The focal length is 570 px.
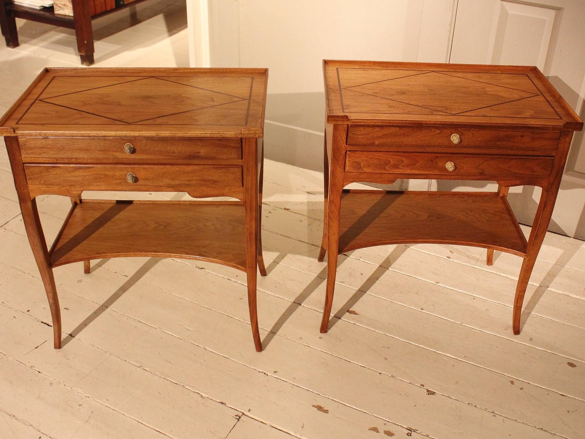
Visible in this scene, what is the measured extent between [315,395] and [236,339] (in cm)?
36

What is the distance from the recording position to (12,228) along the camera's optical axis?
256cm

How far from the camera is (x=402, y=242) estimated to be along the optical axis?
1.97 metres

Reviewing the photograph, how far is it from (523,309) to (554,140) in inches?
31.0

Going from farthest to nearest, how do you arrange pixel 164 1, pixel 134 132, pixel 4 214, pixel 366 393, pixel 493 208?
pixel 164 1 > pixel 4 214 > pixel 493 208 > pixel 366 393 > pixel 134 132

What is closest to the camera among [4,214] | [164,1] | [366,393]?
[366,393]

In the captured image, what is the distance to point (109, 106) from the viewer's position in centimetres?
173

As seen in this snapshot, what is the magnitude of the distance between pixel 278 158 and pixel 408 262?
104 cm

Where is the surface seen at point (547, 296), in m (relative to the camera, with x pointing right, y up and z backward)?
(1.01, -0.30, -2.26)

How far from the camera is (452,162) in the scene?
1721 mm

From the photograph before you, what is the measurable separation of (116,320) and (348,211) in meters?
0.96

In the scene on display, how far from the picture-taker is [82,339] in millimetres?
2015

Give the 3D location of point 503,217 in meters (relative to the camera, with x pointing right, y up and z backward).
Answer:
(0.79, 0.01, -2.13)

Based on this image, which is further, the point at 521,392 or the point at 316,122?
the point at 316,122

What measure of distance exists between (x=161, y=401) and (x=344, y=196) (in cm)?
103

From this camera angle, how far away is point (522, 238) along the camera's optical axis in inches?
79.4

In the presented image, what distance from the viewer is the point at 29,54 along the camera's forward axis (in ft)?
13.6

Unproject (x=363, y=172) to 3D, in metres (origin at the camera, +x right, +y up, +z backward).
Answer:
(0.22, 0.14, -1.74)

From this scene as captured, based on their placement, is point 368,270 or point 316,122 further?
point 316,122

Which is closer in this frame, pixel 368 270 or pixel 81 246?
pixel 81 246

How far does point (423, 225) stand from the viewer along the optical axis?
2.09m

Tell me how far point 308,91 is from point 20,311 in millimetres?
1658

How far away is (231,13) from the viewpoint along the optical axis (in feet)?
9.28
